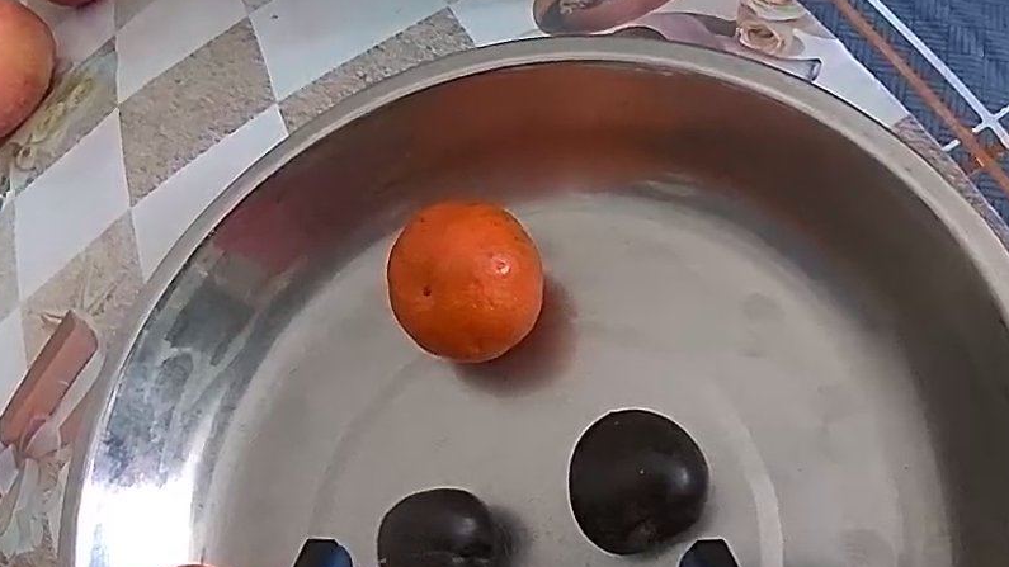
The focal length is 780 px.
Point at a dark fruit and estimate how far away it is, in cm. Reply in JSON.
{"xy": [636, 469], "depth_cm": 14.6}
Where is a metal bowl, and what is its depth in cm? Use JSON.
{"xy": [763, 274], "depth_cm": 17.0}
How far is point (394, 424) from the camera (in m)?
0.19
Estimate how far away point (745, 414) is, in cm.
16.5
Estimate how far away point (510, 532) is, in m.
0.17
